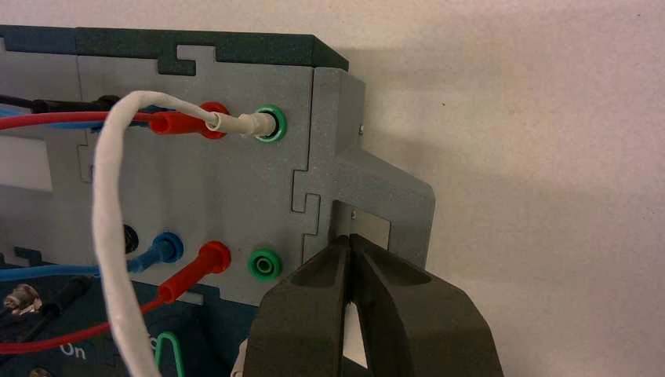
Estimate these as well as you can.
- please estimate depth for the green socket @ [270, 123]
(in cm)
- 11.6 centimeters
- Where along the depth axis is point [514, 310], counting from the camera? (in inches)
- 6.9 inches
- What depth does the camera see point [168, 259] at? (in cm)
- 14.1 centimeters
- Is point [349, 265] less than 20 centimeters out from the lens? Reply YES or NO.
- YES
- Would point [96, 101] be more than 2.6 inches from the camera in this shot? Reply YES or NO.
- YES
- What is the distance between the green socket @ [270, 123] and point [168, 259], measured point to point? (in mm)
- 75 millimeters
